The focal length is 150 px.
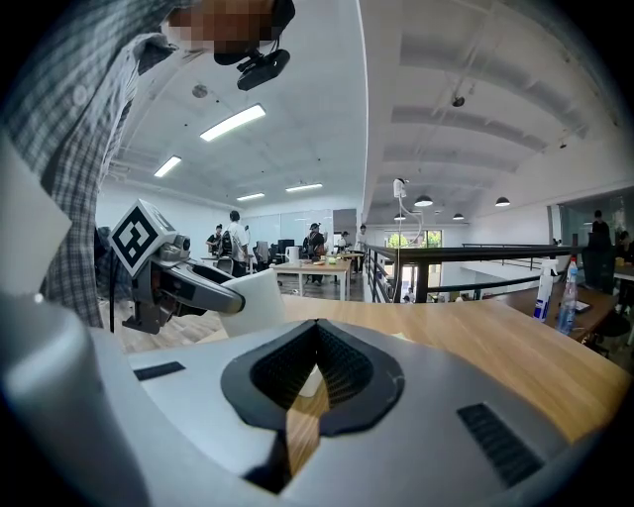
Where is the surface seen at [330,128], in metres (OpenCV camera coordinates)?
(0.286, -2.682, 2.831)

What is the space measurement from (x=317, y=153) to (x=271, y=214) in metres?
2.86

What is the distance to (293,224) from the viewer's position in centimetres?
535.7

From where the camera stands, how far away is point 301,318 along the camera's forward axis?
55.9 cm

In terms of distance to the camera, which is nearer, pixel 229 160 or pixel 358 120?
pixel 358 120

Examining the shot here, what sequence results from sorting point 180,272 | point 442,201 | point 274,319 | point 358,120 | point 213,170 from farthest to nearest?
1. point 442,201
2. point 213,170
3. point 358,120
4. point 274,319
5. point 180,272

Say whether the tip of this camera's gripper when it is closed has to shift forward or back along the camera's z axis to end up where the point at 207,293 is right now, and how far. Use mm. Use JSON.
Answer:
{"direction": "forward", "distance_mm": 28}

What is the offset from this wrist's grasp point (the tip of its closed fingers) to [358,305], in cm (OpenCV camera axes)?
(19.5, 21.5, 55.3)

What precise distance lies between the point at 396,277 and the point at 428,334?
42.6 cm

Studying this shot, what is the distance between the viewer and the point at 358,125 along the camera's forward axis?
2679 millimetres

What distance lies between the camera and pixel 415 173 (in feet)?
13.25

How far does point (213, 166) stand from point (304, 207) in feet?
11.08

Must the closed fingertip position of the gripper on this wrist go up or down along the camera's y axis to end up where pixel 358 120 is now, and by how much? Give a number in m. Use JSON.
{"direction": "up", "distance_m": 2.748}

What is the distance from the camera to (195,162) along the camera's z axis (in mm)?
3446

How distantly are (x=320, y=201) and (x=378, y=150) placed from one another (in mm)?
3763

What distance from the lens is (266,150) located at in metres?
3.51

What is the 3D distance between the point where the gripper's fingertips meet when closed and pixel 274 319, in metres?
0.09

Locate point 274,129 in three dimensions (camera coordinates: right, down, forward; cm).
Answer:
(-95.9, -267.4, 279.2)

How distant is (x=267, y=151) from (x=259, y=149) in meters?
0.25

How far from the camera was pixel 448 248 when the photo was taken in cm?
70.2

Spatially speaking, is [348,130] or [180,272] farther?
[348,130]

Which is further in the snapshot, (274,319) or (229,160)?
(229,160)

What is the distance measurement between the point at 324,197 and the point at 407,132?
3.28m

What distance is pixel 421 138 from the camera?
2.65m

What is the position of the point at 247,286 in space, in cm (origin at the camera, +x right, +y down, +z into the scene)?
(-8.2, 4.5, 16.3)

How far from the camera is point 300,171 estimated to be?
4.67m

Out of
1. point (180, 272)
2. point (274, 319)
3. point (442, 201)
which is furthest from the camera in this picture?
point (442, 201)
